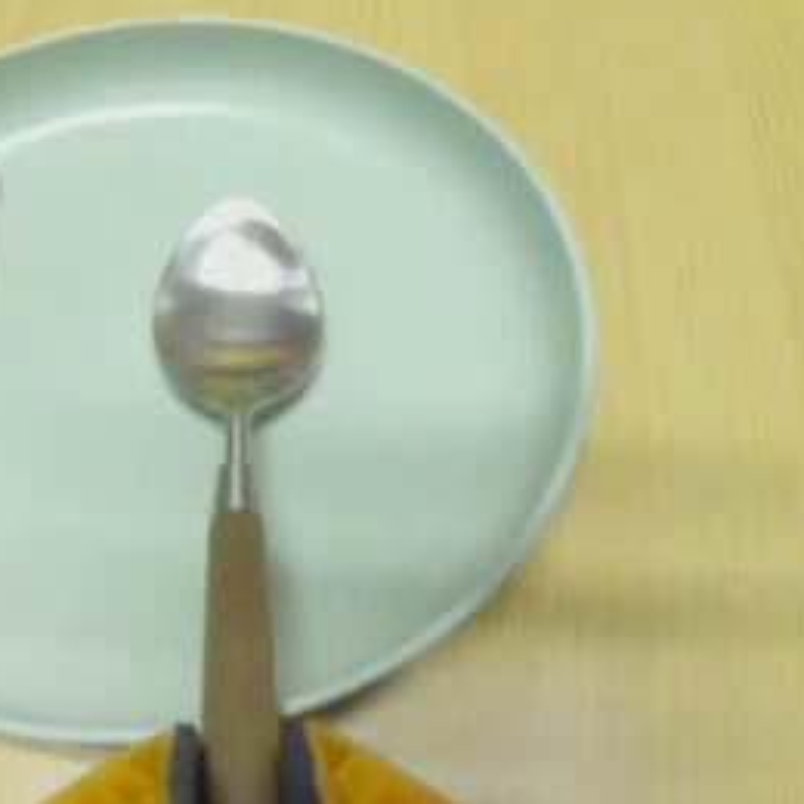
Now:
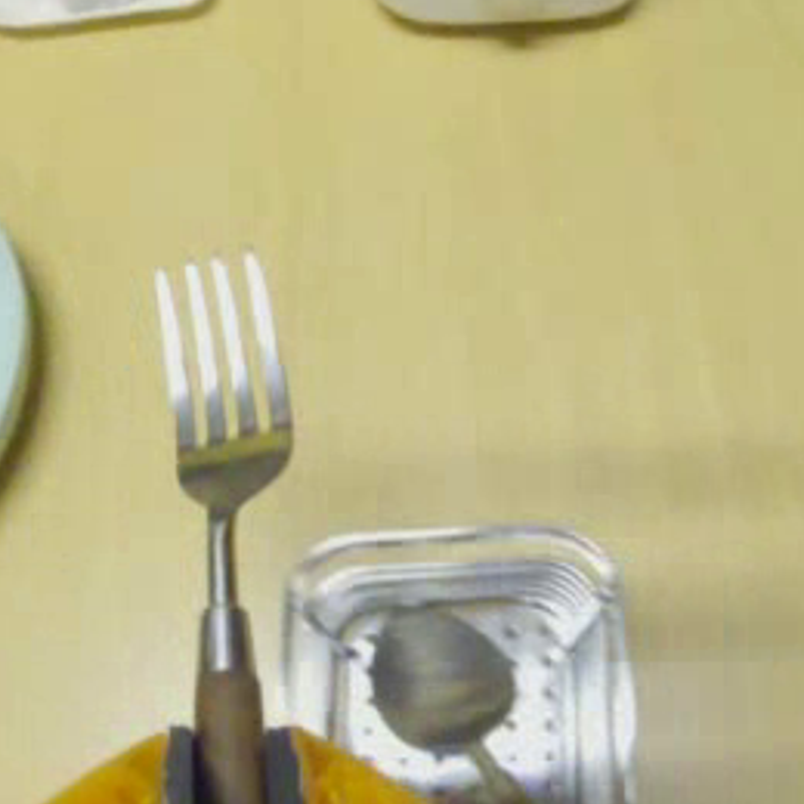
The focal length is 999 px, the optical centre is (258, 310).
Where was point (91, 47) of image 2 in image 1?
out of view
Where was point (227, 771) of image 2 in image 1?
on the gripper
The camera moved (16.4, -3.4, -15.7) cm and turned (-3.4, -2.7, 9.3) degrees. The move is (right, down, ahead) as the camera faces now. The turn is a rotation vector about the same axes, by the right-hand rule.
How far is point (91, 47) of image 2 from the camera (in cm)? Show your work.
In image 1: out of view, so can't triangulate
Depth ≈ 48.2 cm
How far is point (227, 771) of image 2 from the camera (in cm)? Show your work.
In image 1: it moves with the camera, so can't triangulate
Depth ≈ 12.1 cm
